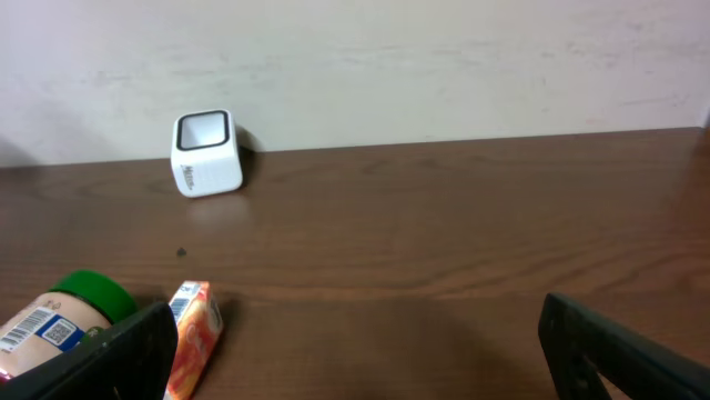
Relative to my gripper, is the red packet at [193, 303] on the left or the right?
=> left
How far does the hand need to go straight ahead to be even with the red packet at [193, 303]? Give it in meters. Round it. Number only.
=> 0.13
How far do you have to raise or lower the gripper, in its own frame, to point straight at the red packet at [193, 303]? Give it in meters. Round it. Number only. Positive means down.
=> 0.10
